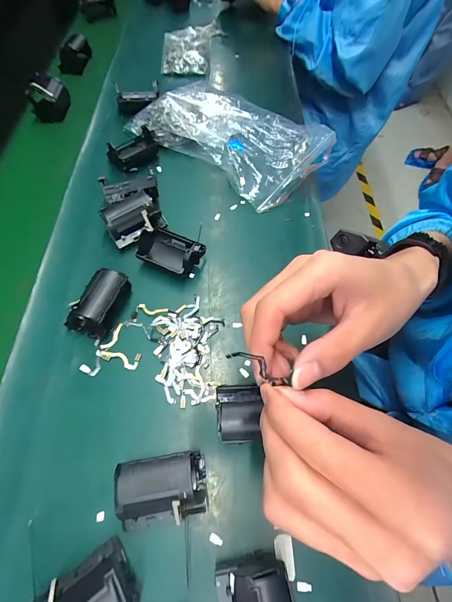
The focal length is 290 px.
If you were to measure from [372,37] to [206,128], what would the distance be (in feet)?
1.326

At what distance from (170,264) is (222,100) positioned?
31.2cm

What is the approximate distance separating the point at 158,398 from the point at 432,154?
1833mm

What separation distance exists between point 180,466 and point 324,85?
81.1cm

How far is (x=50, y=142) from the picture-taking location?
52.2 centimetres

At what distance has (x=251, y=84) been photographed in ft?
2.495

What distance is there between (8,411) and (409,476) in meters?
0.327

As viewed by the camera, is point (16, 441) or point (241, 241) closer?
point (16, 441)

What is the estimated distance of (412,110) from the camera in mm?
1768

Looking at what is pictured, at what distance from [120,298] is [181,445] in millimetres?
175

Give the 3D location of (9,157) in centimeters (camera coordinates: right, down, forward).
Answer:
(-38.4, -25.5, 51.9)

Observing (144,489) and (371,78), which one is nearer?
(144,489)

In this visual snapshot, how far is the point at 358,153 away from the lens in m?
0.806

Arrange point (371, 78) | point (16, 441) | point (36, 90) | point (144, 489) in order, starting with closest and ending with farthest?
point (144, 489), point (16, 441), point (36, 90), point (371, 78)

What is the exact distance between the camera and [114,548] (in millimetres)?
230

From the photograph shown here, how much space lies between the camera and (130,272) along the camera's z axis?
36.2cm

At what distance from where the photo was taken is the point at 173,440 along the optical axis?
11.22 inches

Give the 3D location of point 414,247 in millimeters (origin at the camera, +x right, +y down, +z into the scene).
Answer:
(163, -47, 253)

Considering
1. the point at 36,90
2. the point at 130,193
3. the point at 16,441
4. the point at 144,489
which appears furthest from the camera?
the point at 36,90

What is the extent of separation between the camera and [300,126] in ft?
1.480

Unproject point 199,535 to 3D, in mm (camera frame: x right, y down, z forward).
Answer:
(-22, 197, 246)

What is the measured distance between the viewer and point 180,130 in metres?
0.449

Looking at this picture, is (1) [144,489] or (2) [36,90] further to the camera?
(2) [36,90]
